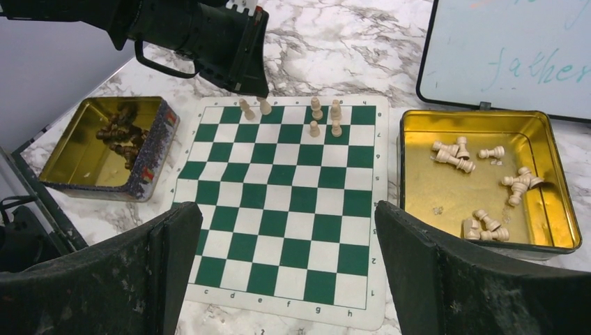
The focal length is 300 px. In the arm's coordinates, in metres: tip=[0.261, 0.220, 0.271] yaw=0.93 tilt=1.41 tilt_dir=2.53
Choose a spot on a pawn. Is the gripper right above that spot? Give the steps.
Pawn: at (499, 234)
Going straight down, the gripper lands at: (330, 290)
Error right in the image ≈ 0.198 m
Error up in the image ≈ 0.049 m
Image right, in the arm's axes = (cos(yaw), sin(yaw)) = (cos(0.93), sin(0.93)) = (0.598, 0.802)
Image up, in the arm's axes = (-sin(yaw), cos(yaw)) = (-0.802, 0.598)
Move = error right * image right + error up * image up = 0.198 * (0.598, 0.802) + 0.049 * (-0.802, 0.598) = (0.079, 0.188) m
New position = tip + move = (0.261, 0.220) + (0.079, 0.188) = (0.340, 0.408) m
Length of the move = sqrt(0.079^2 + 0.188^2) = 0.204 m
Lined up (within 0.02 m)? 0.204 >= 0.02, so no
